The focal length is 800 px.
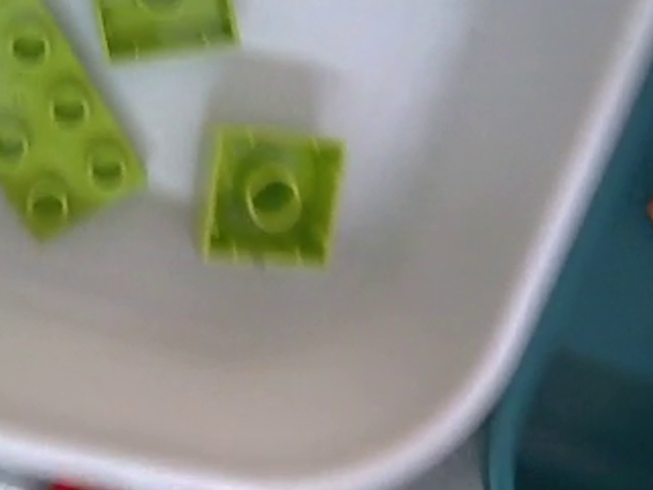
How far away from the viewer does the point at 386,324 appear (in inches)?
7.87

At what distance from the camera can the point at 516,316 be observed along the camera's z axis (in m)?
0.167

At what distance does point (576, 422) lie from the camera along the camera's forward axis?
0.257 metres

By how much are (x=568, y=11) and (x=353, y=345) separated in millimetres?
93

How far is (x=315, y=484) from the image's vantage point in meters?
0.163

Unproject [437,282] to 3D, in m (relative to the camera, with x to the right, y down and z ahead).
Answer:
(0.026, 0.009, 0.193)

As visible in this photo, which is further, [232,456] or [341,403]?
[341,403]

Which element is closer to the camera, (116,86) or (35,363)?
(35,363)

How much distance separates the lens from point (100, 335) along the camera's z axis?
0.651 ft

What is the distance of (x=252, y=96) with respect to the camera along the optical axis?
0.204m

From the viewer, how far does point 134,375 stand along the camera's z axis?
7.27 inches

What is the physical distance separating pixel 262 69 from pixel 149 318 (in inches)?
2.78

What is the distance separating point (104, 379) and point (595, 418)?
16.1cm

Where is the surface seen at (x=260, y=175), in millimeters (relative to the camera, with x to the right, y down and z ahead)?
(-16, -16, 188)

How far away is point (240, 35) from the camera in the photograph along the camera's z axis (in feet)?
0.654

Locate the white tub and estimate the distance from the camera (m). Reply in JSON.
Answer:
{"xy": [503, 369], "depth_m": 0.168}

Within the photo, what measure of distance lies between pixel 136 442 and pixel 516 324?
3.19 inches
